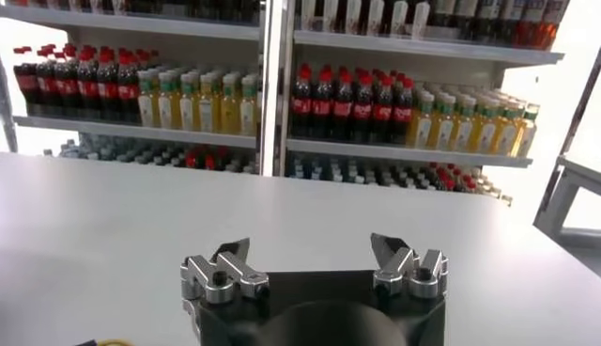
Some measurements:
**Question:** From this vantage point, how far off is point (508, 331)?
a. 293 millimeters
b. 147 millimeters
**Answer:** a

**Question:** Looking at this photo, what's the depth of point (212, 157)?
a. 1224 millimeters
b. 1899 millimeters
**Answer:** a

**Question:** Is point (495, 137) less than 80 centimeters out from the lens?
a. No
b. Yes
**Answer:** a

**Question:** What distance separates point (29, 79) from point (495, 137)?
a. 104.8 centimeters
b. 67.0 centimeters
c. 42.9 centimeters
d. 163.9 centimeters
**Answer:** d

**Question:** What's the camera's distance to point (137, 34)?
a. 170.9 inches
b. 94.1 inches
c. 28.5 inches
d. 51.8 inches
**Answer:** d

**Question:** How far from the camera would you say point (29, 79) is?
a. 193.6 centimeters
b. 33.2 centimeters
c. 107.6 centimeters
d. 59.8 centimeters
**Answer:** c

